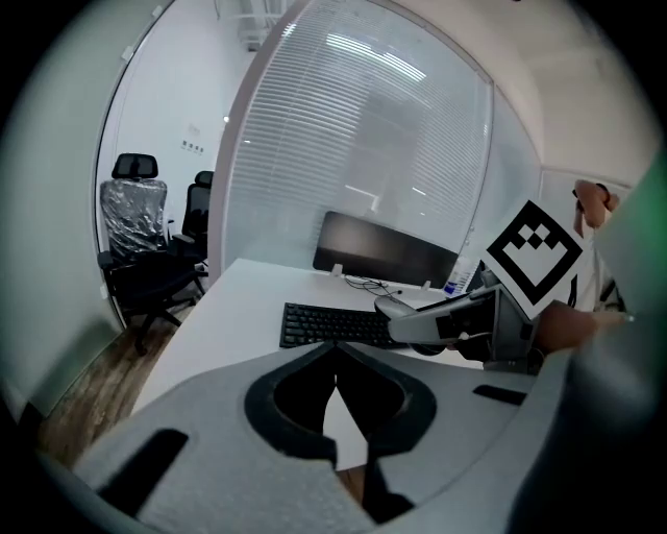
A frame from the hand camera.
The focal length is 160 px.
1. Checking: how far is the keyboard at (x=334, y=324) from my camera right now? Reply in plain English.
Measured from the camera, the keyboard at (x=334, y=324) is 358 millimetres away.
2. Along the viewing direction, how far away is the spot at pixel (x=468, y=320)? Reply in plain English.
Relative to the camera, the spot at pixel (x=468, y=320) sits at a depth of 98 millimetres.
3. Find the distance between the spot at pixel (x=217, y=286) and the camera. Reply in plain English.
The image puts the spot at pixel (x=217, y=286) at a depth of 378 millimetres.
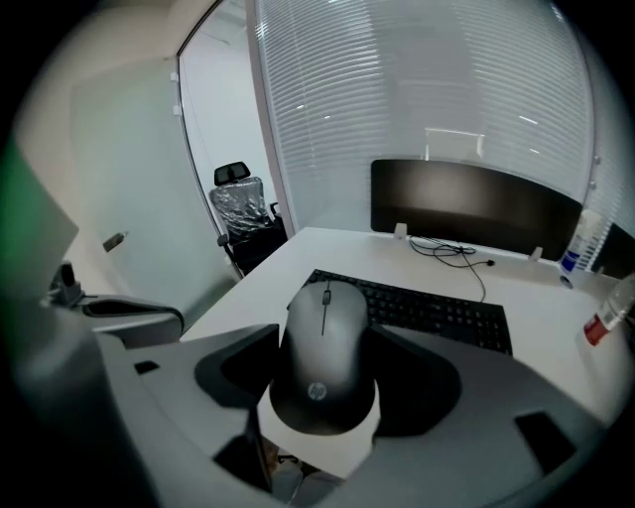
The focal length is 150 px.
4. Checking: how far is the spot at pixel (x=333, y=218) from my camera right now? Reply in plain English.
Measured from the camera, the spot at pixel (x=333, y=218) is 606 millimetres away.
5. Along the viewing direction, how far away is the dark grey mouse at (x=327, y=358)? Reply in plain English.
Relative to the camera, the dark grey mouse at (x=327, y=358) sits at a depth of 74 millimetres.
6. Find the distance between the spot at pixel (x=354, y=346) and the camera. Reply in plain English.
The image puts the spot at pixel (x=354, y=346) at a depth of 82 millimetres.
